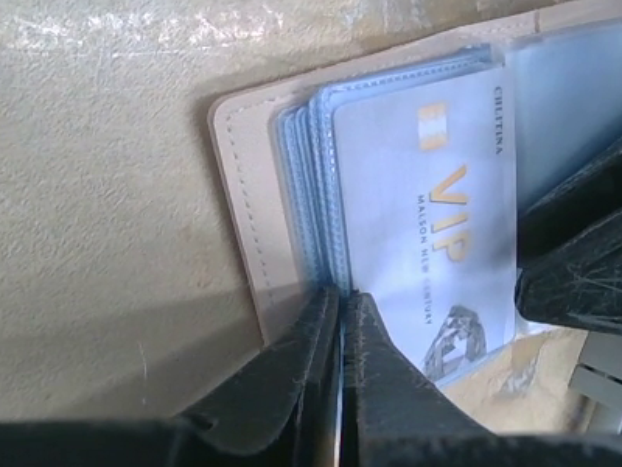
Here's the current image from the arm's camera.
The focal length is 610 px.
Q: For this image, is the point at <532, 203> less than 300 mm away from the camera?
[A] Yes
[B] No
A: A
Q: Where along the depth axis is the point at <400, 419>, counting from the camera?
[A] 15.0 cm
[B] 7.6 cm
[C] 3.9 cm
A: B
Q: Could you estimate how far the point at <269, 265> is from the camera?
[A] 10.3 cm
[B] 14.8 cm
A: B
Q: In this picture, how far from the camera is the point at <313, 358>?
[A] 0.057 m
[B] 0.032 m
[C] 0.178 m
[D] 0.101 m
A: D
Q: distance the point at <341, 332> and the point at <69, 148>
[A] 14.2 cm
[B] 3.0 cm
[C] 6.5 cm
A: C
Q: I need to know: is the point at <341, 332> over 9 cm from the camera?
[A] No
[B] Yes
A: B
